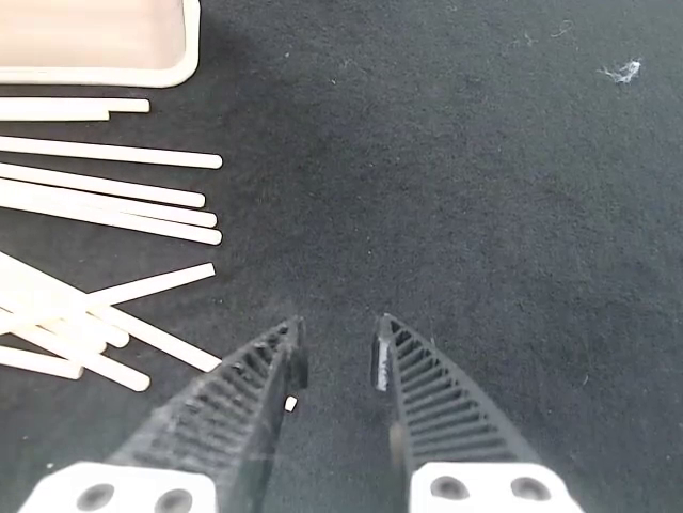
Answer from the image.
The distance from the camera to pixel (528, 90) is 25 centimetres.
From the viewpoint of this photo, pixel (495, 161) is 23 centimetres away.
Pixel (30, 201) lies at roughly 20 centimetres from the camera.
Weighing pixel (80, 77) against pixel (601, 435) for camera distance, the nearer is pixel (601, 435).
